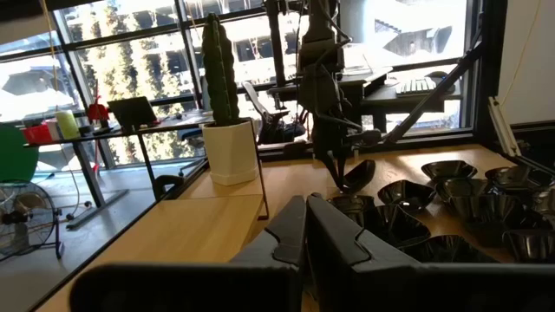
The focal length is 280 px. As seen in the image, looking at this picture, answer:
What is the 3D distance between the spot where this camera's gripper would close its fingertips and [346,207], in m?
0.346

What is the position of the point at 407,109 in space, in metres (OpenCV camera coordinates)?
(0.456, -0.175, 1.002)

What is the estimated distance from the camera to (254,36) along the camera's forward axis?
2970mm

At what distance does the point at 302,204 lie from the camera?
9.2cm

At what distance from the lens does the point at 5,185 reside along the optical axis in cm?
201.0

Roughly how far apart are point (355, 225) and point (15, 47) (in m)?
4.287

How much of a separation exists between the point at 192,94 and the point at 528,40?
3.059 meters

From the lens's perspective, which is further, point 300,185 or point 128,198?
point 128,198

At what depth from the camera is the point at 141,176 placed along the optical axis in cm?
311.0

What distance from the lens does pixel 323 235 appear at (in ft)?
0.249

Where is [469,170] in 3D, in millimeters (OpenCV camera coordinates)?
(350, 22, 513)

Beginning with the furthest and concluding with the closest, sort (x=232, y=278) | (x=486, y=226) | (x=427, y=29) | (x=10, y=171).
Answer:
(x=427, y=29)
(x=10, y=171)
(x=486, y=226)
(x=232, y=278)

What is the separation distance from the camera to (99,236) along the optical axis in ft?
6.459

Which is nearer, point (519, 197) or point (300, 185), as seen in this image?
point (519, 197)

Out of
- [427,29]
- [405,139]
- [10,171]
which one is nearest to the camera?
[405,139]

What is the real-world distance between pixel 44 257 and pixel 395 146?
2207 mm

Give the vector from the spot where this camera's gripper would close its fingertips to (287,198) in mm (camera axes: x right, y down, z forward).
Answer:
(5, 59, 449)

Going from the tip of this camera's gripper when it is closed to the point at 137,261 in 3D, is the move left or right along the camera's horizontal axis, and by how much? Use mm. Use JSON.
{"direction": "left", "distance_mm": 198}

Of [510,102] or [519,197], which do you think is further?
[510,102]

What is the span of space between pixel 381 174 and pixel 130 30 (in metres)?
3.357

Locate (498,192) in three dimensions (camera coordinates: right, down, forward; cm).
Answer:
(33.0, 5.2, 42.0)

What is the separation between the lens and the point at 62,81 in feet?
10.293

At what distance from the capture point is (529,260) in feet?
1.055

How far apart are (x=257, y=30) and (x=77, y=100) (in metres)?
2.223

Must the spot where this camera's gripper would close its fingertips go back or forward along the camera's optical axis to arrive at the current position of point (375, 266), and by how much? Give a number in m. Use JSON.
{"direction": "back", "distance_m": 0.055}

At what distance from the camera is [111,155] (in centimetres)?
332.9

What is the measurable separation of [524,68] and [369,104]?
488 mm
